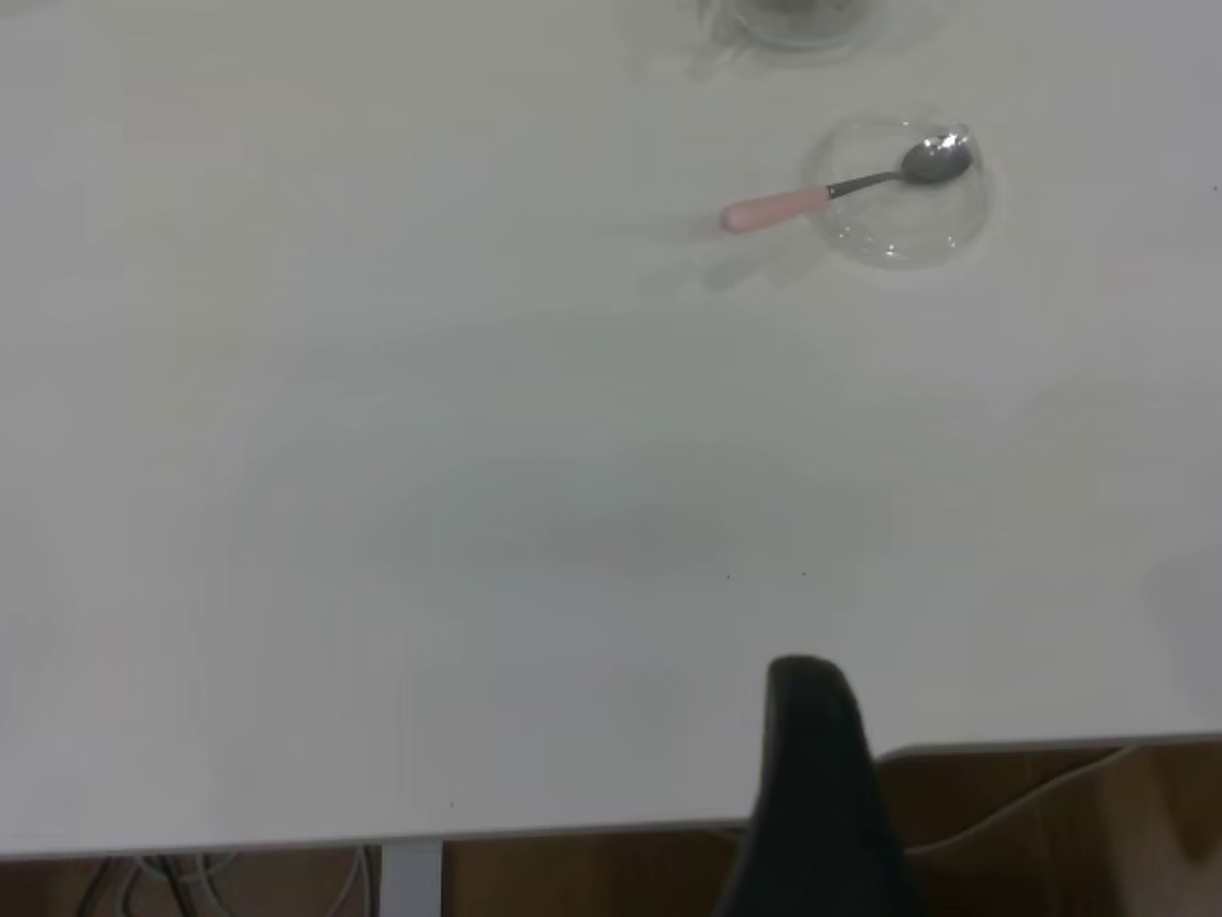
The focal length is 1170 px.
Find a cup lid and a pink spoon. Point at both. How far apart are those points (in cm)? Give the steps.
Cup lid: at (904, 190), depth ~ 57.0 cm
Pink spoon: at (772, 209), depth ~ 56.6 cm
Gap across the image ~ 6.5 cm
Depth gap = 57.0 - 56.6 = 0.4 cm
Distance = sqrt(gap across the image**2 + depth gap**2) = sqrt(6.5**2 + 0.4**2) = 6.5 cm
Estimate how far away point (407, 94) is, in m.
0.601
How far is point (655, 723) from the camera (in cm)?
46.6
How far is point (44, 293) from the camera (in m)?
0.555
